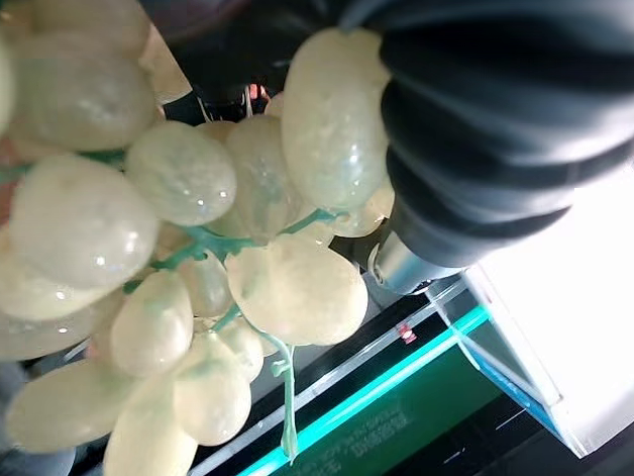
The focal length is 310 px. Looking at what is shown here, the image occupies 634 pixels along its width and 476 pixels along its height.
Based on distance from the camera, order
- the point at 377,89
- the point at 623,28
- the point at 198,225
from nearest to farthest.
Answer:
1. the point at 623,28
2. the point at 377,89
3. the point at 198,225

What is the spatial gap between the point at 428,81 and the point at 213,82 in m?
0.058

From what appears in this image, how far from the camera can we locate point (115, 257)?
2.83 inches

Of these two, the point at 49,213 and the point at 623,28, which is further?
the point at 49,213

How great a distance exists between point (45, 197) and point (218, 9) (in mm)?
51

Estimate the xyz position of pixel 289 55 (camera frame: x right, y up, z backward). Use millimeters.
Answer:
(-6, 39, -71)

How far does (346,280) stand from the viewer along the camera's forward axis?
0.312 feet

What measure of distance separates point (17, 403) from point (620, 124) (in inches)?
5.53

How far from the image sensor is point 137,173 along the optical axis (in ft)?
0.252

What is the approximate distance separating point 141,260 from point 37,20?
0.055 m

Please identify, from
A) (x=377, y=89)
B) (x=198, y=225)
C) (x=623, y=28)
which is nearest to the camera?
(x=623, y=28)

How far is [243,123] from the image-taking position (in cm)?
9.0

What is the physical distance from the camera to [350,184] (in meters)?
0.077

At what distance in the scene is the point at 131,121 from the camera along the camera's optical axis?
0.076 metres

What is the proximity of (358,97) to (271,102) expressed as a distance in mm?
35

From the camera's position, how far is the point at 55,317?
7.7cm

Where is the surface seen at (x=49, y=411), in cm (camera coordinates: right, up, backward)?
(-7.1, -4.6, -8.3)

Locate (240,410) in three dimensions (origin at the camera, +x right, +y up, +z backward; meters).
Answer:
(-0.025, -0.056, -0.101)

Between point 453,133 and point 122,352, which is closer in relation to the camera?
point 453,133

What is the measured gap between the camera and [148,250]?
7.9 centimetres

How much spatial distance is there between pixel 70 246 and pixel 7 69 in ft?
0.117

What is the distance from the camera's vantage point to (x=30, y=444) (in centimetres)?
8.0

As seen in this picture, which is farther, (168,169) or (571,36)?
(168,169)
